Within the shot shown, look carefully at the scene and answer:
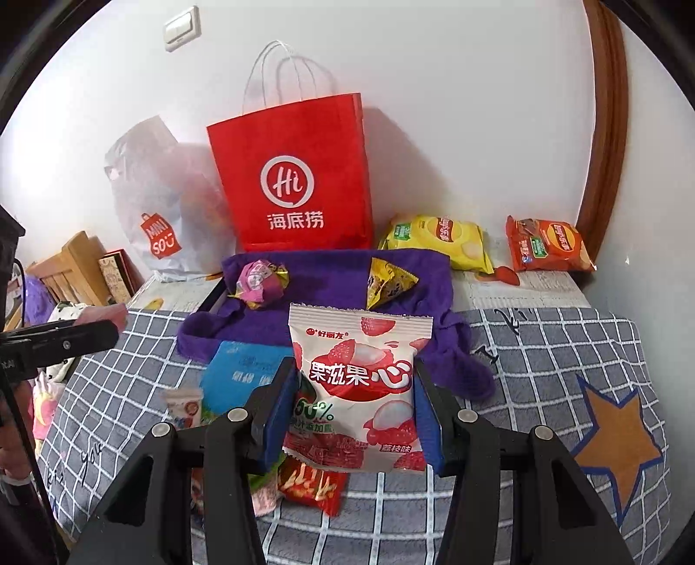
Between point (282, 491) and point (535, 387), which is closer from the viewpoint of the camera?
point (282, 491)

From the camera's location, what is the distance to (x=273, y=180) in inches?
14.17

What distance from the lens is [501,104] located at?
31.4cm

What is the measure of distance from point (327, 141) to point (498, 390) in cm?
35.9

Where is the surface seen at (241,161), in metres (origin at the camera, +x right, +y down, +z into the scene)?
(-0.168, -0.201, 0.339)

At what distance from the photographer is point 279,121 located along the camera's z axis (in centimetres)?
29.3

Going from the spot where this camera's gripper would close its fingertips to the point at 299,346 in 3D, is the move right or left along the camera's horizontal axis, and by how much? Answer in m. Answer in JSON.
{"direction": "left", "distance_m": 0.025}

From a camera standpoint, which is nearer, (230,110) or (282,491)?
(282,491)

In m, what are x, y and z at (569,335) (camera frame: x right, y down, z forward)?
(0.293, 0.054, 0.272)

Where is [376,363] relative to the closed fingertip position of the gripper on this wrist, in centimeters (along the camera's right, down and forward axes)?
(0.9, -0.9, -2.2)

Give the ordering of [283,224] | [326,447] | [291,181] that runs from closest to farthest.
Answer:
[326,447] → [291,181] → [283,224]

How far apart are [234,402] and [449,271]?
11.92 inches

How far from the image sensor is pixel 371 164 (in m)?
0.428

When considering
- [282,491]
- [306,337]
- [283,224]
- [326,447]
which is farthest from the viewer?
[283,224]

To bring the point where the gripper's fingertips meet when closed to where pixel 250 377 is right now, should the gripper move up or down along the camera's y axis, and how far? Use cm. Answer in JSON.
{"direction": "down", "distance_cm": 3.5}

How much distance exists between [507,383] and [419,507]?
0.155 m

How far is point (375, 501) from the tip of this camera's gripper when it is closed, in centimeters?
14.2

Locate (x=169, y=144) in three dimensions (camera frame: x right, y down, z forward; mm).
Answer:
(-313, -258, 320)

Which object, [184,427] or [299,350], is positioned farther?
[184,427]

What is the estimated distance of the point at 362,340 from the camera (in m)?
0.115

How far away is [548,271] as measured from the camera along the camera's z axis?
39.4cm

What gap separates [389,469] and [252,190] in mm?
404

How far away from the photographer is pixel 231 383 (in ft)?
0.690

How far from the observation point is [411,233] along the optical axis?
1.382ft

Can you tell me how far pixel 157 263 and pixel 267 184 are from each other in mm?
297

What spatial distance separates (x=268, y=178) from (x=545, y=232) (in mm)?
497

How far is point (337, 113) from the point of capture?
27.8 cm
